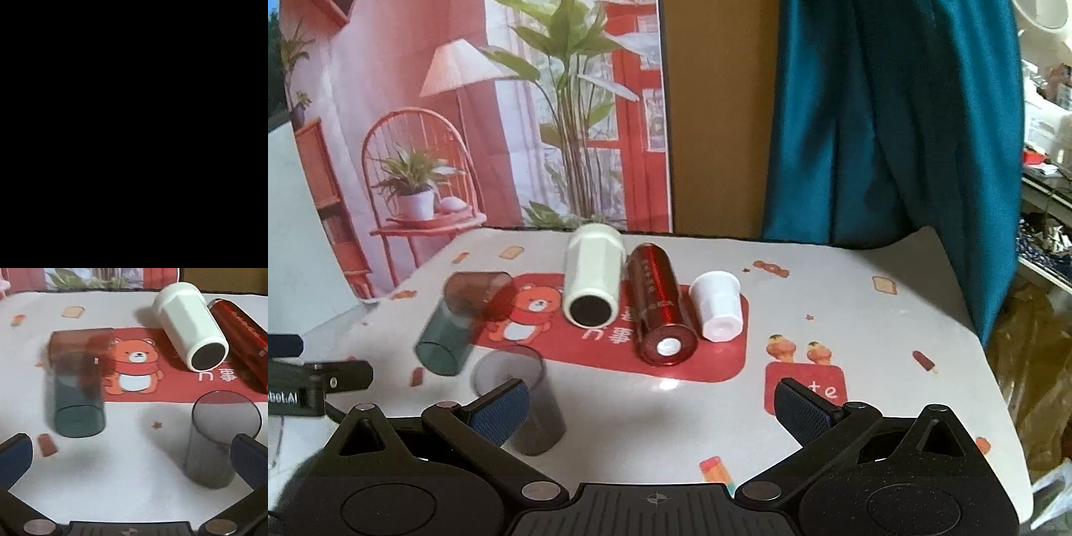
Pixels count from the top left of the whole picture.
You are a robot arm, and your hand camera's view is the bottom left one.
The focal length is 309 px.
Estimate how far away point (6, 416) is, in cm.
40.2
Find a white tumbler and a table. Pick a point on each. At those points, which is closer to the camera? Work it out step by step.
White tumbler: pixel (191, 331), depth ≈ 43.5 cm
Table: pixel (135, 479), depth ≈ 32.7 cm
Comparison: 32.7 < 43.5
Answer: table
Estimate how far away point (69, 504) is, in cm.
30.4
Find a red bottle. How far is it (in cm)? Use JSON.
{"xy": [255, 348], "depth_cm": 42.6}
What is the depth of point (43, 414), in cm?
40.6
